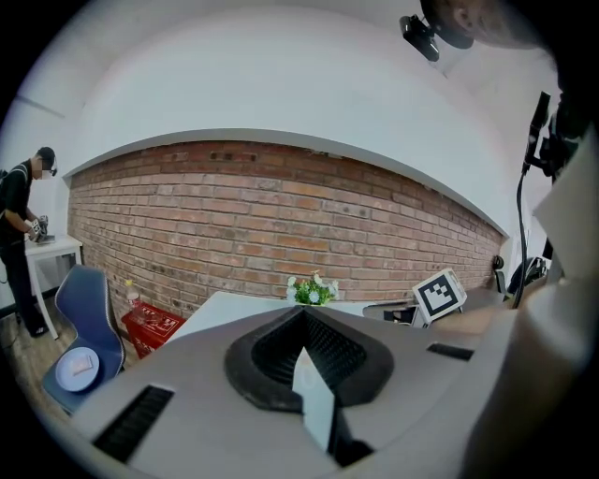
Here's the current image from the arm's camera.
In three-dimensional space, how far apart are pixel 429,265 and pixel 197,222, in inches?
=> Straight line: 51.4in.
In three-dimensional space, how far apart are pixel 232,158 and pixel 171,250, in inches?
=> Straight line: 21.0in.
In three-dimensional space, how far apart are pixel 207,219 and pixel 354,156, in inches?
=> Straight line: 27.4in.
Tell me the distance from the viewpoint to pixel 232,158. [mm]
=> It's about 550mm away.
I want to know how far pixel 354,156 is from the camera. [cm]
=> Roughly 52.7cm from the viewpoint.
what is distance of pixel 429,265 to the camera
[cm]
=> Looks like 68.8cm.
